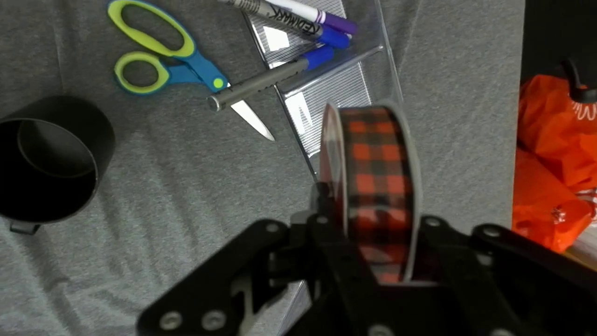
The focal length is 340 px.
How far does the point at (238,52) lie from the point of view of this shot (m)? 0.361 m
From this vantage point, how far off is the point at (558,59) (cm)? 94.2 cm
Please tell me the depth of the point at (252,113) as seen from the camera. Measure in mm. 386 mm
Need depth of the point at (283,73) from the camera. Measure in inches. 12.5 in
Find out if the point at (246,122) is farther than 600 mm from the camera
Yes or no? No
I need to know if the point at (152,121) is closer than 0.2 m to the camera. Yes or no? No
